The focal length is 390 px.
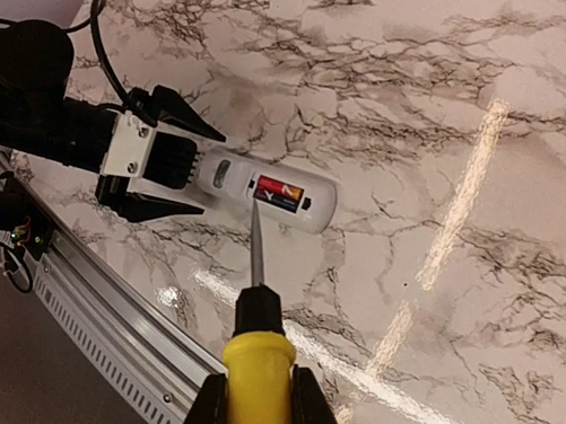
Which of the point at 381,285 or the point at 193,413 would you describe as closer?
the point at 193,413

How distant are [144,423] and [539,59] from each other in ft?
1.78

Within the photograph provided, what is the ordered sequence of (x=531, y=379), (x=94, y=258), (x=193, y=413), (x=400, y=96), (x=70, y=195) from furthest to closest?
(x=70, y=195)
(x=94, y=258)
(x=400, y=96)
(x=531, y=379)
(x=193, y=413)

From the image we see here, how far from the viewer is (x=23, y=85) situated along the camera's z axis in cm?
19.4

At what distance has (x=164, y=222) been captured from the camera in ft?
1.35

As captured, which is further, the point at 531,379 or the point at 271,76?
the point at 271,76

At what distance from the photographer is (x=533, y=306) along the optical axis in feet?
0.84

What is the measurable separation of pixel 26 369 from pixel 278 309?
23.68 inches

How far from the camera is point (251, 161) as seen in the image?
0.36m

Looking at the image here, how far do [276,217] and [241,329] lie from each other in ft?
0.81

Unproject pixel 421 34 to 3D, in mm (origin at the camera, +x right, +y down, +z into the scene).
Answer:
(132, -162, 321)

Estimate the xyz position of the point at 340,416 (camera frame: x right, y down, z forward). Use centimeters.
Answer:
(5.2, 17.6, 30.3)

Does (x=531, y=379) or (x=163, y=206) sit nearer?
(x=531, y=379)

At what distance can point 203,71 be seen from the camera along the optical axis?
0.42 m

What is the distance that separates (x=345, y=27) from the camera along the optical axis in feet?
1.17

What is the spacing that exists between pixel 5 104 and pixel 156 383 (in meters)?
0.32

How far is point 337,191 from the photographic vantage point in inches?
13.24

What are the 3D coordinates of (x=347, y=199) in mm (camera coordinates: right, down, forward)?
(55, -11, 332)

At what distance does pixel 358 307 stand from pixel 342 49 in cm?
23.9

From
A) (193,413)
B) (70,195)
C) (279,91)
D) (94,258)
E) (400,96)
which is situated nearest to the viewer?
(193,413)

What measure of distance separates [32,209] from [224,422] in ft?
1.90

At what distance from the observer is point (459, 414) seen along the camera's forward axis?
0.26 m

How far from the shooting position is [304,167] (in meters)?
0.35
